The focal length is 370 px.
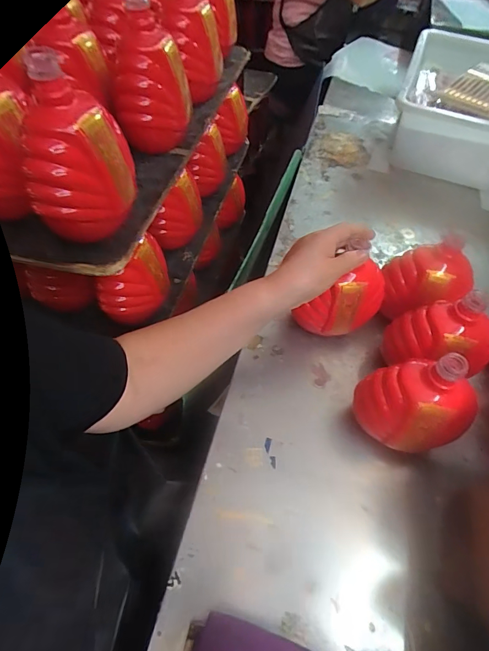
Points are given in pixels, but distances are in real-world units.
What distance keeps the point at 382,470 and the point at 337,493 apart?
2.82 inches

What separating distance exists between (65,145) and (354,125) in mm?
878

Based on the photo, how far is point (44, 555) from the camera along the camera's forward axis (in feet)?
0.869

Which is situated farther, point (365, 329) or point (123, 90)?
point (365, 329)

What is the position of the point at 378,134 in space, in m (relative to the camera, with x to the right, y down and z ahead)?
(0.343, -0.488, 0.949)

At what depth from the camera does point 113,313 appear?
0.506m

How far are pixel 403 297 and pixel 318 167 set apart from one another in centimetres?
42.7

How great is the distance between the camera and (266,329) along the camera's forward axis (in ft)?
1.883

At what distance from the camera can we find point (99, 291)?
486mm

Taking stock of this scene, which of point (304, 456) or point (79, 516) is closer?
point (79, 516)

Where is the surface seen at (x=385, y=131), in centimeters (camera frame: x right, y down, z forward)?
(36.5, -50.5, 96.2)

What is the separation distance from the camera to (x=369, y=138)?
94.5 cm

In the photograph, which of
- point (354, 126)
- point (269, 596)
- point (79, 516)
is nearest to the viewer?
point (79, 516)

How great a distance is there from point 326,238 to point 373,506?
0.326 m

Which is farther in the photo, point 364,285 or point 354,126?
point 354,126

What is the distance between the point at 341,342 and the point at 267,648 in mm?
395

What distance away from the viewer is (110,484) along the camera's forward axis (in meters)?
0.367

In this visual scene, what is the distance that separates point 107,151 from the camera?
34.8 centimetres

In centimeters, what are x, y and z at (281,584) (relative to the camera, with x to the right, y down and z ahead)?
(3.9, 27.2, 38.9)

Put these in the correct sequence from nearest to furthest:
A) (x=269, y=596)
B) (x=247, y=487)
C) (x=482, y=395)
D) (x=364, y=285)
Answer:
(x=269, y=596)
(x=247, y=487)
(x=364, y=285)
(x=482, y=395)

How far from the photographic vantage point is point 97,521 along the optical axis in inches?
12.95

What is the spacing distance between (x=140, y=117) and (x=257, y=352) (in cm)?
34.1

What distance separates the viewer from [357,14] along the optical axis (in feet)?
3.978
